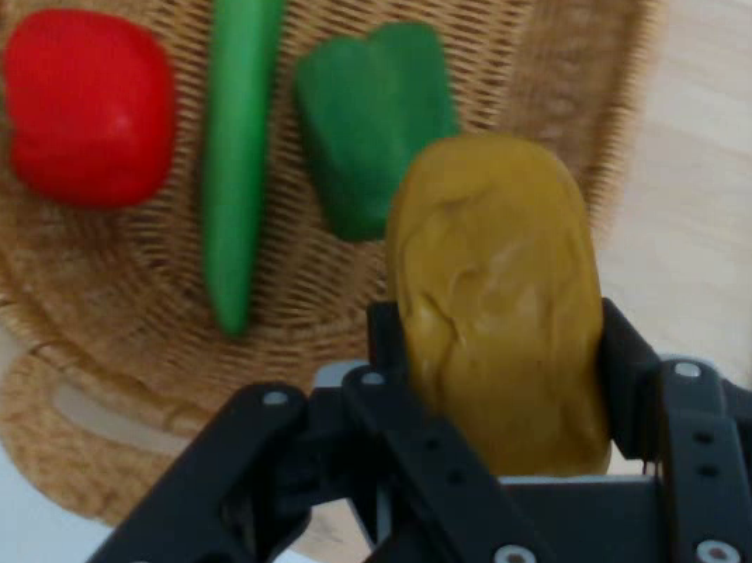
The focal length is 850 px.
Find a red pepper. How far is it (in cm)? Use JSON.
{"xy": [87, 106], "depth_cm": 32.6}
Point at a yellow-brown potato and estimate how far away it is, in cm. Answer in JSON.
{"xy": [502, 312], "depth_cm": 16.9}
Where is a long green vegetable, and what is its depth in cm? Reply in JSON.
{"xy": [242, 108], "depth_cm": 36.5}
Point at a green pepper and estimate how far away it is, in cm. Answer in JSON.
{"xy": [368, 125], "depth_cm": 32.4}
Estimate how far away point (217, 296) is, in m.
0.356
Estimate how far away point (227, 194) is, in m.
0.357
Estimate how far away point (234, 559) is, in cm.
10.2
